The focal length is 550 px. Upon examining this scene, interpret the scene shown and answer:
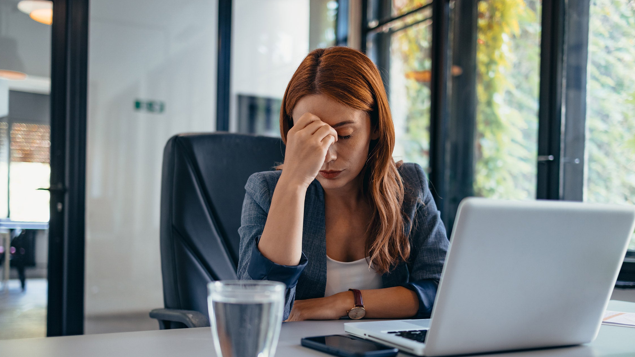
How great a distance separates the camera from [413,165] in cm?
148

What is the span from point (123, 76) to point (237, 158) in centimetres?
232

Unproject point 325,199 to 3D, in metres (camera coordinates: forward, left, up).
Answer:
(1.38, -0.02, -0.05)

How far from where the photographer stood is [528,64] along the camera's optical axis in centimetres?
274

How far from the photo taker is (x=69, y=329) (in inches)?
129

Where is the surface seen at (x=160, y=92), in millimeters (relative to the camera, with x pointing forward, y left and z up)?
(3630, 1042, 573)

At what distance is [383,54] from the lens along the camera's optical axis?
3977mm

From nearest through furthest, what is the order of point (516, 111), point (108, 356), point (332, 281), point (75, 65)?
point (108, 356) < point (332, 281) < point (516, 111) < point (75, 65)

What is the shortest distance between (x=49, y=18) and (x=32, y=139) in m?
0.73

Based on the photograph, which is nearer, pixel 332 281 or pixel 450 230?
pixel 332 281

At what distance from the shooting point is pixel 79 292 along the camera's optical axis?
3.31m

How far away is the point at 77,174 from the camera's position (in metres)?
3.33

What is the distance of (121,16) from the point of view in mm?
3478

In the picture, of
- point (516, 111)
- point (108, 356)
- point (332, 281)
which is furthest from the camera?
point (516, 111)

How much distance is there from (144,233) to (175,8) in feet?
4.99

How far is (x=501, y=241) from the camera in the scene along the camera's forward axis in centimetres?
60

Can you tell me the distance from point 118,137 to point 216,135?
7.35 ft

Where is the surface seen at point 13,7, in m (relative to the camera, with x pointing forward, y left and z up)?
(3.12, 1.73, 0.97)

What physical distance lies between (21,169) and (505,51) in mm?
2789

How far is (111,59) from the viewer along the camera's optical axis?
3445 millimetres

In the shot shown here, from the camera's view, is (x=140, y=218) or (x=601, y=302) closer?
(x=601, y=302)

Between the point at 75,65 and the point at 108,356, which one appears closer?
the point at 108,356

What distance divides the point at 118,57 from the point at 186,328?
119 inches
